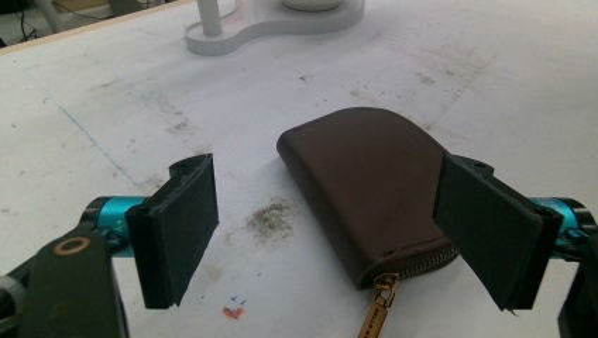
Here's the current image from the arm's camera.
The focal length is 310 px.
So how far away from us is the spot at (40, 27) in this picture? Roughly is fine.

It's 1.59 meters away.

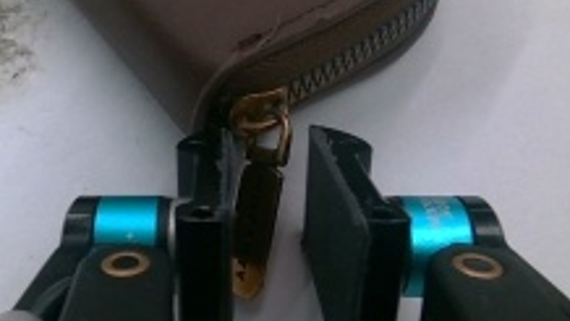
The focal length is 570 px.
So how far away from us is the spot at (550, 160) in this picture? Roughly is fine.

It's 0.13 meters away.

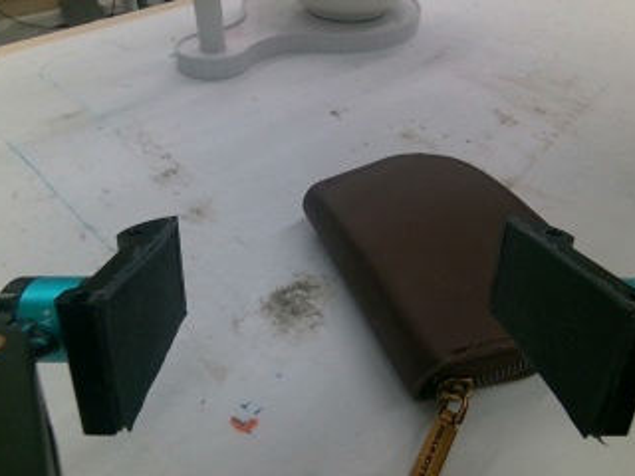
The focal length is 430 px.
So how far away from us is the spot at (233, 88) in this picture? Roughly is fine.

It's 0.31 meters away.

